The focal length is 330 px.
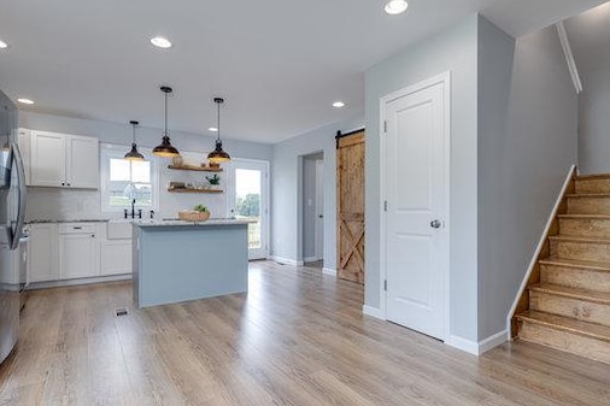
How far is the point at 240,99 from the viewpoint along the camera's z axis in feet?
15.0

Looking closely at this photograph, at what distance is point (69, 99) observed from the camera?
465 centimetres

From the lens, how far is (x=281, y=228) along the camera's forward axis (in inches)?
284

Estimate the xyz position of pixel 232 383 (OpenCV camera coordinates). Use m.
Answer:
(-0.46, 1.16, 2.10)

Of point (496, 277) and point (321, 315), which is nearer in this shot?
point (496, 277)

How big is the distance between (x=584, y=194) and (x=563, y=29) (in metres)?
1.76

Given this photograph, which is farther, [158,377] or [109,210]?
[109,210]

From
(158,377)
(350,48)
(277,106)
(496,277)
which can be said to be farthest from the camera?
(277,106)

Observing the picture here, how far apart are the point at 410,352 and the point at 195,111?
173 inches

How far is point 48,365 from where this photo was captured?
2.40 m

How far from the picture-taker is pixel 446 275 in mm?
2695

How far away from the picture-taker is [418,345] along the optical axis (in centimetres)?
267

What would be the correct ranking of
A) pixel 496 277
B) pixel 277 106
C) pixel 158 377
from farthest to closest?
pixel 277 106 → pixel 496 277 → pixel 158 377

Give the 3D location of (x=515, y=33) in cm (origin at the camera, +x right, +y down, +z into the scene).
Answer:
(180, -144, 281)

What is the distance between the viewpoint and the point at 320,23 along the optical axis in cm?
274

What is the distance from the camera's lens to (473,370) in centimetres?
222

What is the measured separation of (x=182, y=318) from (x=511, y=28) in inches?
158

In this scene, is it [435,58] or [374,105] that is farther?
[374,105]

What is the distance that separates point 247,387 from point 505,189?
8.23 feet

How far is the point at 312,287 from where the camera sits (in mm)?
4794

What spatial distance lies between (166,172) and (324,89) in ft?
11.6

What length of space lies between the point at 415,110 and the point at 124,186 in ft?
16.5

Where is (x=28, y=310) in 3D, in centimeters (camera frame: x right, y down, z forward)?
(-310, 122, 384)
